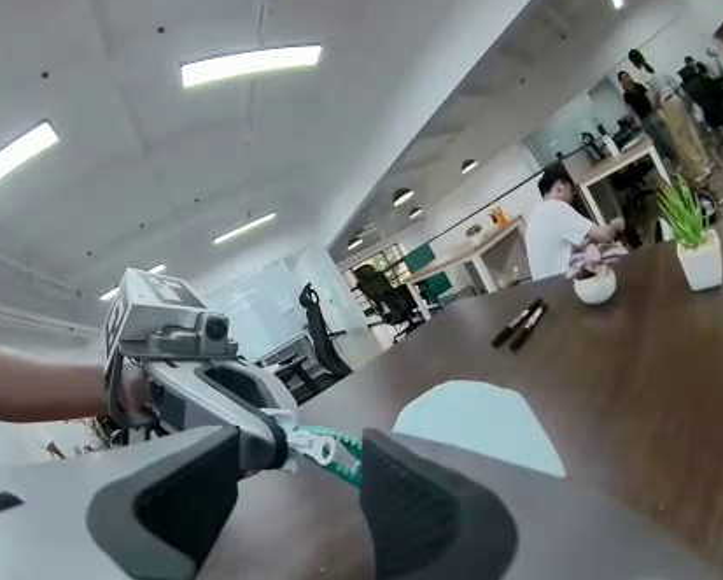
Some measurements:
I'm trying to figure out how much farther back the spot at pixel (84,309) is than the spot at pixel (174,99). Any idea? Give it in centimeters. 134 cm.
how far is the spot at pixel (417,337) from the spot at pixel (181,107) in real life
Give it in centimeters. 341 cm.
distance from the spot at pixel (538,319) to the spot at pixel (84,309)? Give it in centimeters. 638 cm.
At what distance from the camera does the spot at pixel (93,249) appear? Give it in centimeters. 294 cm.
